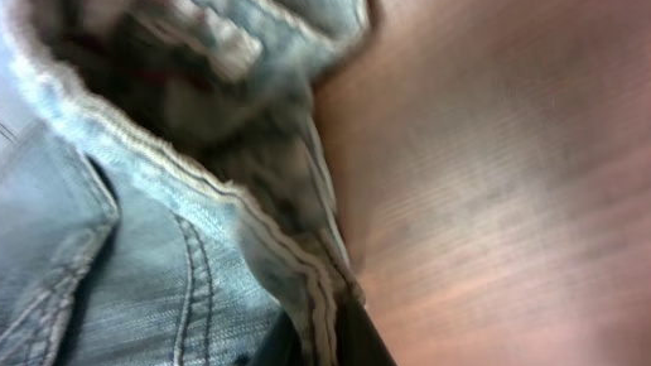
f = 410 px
Quick one: depth of the surface at (x=342, y=77)? Use millimetres. 161 millimetres
Can you tell me which is farther away, the surface at (x=644, y=284) or the surface at (x=512, y=346)? the surface at (x=512, y=346)
i need the depth for the surface at (x=443, y=135)
Use millimetres. 161 millimetres
How far is the surface at (x=568, y=124) from me, looking through this camera? Use millimetres. 147 millimetres
Checking: how far is the surface at (x=620, y=239) from my camera right now? Use millimetres. 162 millimetres
